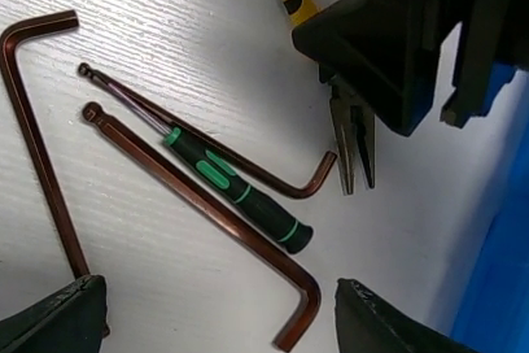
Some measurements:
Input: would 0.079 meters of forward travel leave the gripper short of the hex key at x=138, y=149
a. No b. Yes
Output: b
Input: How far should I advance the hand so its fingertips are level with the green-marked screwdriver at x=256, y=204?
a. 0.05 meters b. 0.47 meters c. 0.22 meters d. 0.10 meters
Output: d
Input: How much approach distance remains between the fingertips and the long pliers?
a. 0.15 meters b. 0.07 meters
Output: a
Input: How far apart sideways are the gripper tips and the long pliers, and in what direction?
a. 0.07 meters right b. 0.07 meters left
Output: a
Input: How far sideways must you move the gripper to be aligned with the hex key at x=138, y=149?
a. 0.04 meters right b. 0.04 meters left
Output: b
